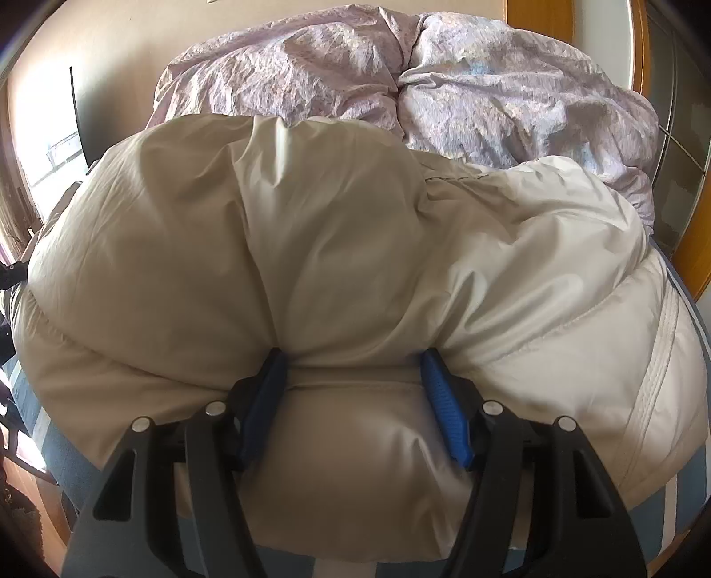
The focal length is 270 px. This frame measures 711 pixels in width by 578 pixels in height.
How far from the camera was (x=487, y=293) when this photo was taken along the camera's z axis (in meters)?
0.10

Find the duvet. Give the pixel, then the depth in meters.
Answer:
(444,84), 0.335 meters

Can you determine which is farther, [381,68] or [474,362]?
[381,68]

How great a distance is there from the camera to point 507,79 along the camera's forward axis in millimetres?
276

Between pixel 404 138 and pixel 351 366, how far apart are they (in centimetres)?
38.5

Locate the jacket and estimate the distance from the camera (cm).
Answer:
[337, 249], 9.6 cm

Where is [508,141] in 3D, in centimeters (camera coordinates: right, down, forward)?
(23.5, -22.7, 32.5)

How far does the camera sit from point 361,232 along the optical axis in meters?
0.10

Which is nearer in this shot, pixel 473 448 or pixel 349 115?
pixel 473 448

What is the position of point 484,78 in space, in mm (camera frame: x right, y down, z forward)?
(202, -329, 295)

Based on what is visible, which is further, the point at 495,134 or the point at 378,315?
the point at 495,134

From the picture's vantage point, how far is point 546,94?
259 mm

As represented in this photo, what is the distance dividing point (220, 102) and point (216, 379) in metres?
0.49

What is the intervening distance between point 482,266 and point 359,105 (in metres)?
0.37

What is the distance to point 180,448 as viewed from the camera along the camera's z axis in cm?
5.5

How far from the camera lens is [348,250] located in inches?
3.79

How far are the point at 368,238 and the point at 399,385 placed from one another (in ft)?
0.20

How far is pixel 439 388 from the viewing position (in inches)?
3.52

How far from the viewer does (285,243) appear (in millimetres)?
92
